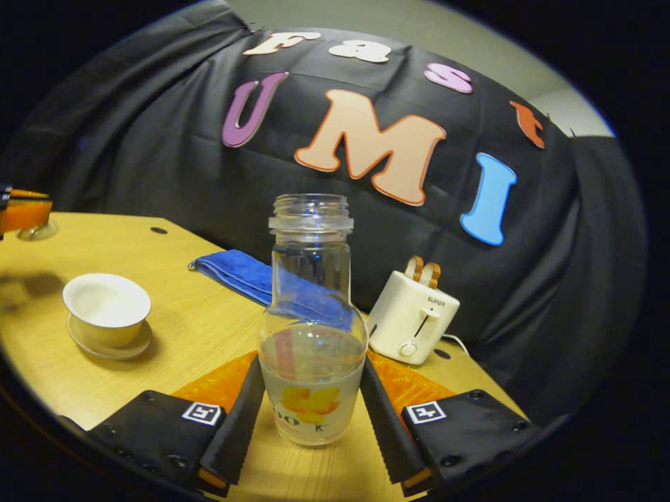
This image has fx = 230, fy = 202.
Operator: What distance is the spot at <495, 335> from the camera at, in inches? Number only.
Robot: 21.5
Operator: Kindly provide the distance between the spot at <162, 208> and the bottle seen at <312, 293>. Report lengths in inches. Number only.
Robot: 31.8
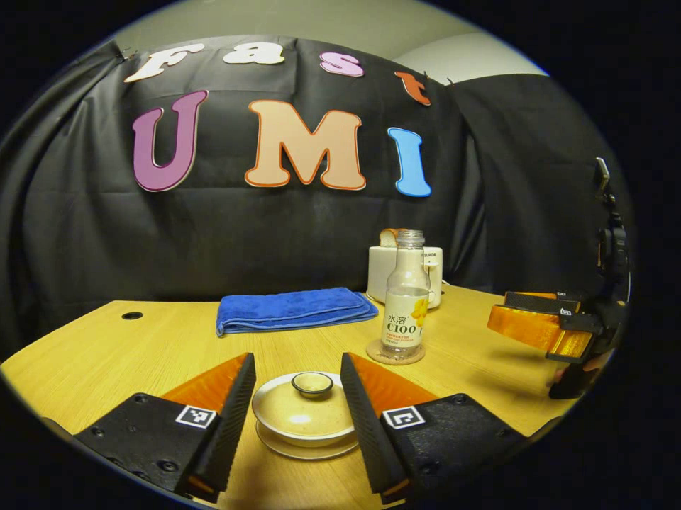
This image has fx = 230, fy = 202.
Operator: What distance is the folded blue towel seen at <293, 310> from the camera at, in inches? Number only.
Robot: 18.1
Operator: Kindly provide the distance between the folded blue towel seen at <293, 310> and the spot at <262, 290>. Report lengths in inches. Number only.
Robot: 6.4
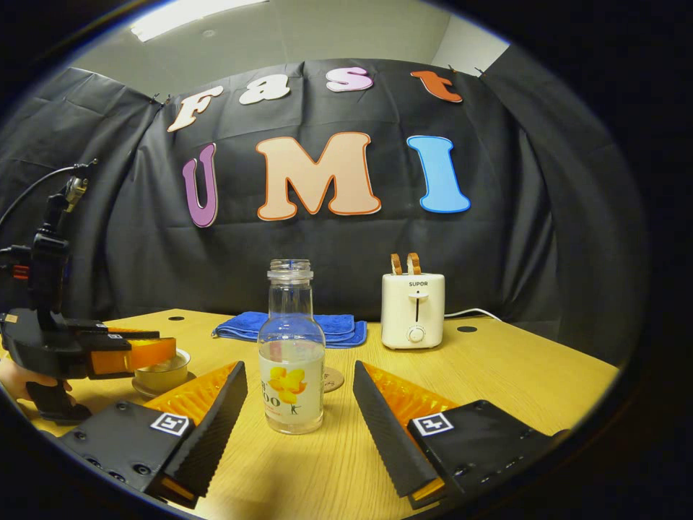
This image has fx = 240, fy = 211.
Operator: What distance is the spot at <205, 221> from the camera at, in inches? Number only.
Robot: 26.0
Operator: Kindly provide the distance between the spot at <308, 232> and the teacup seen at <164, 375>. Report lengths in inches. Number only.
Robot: 21.7
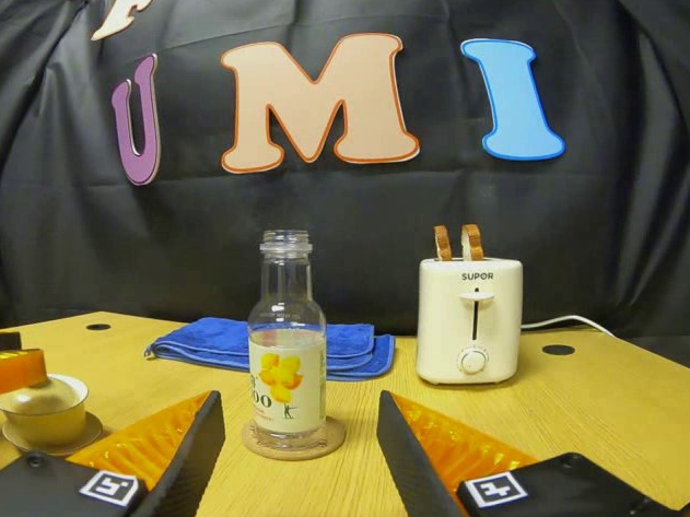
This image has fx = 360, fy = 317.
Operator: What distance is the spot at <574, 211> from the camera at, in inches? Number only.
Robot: 21.0
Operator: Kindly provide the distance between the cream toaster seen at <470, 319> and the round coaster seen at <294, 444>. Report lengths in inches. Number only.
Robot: 9.1
